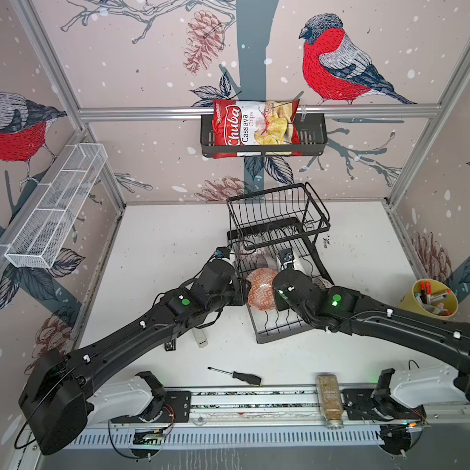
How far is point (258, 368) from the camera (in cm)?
81.4
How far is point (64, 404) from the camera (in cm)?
38.4
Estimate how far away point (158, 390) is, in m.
0.651
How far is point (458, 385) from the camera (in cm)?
47.4
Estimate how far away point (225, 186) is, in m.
1.221
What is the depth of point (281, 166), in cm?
115.1
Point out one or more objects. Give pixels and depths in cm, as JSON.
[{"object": "black yellow screwdriver", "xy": [255, 380], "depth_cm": 77.4}, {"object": "grain filled jar", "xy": [329, 400], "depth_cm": 71.3}]
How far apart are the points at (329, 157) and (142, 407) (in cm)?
100.5
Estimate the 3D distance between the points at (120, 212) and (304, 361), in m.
0.963
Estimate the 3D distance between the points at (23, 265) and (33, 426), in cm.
38.1
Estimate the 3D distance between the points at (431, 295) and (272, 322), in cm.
47.3
